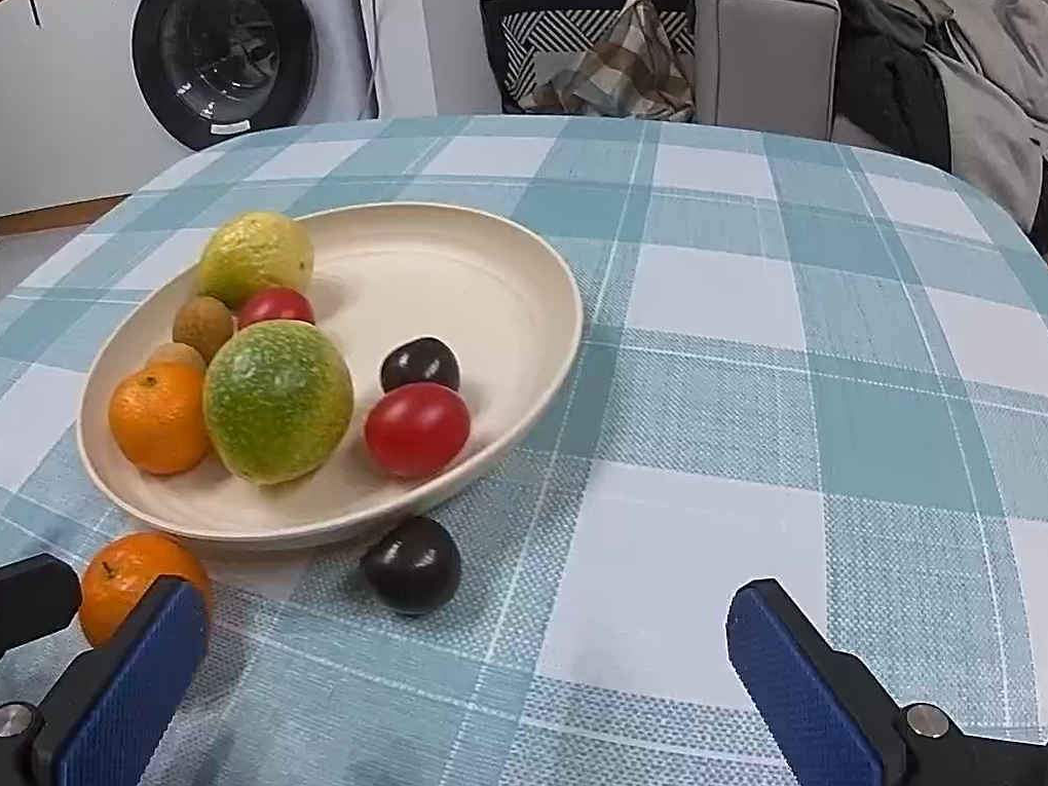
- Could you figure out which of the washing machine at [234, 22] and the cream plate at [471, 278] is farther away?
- the washing machine
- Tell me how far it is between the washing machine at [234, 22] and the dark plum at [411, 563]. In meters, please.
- 1.575 meters
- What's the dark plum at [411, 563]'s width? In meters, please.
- 0.025 meters
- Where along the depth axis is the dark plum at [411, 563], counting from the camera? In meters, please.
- 0.157 meters
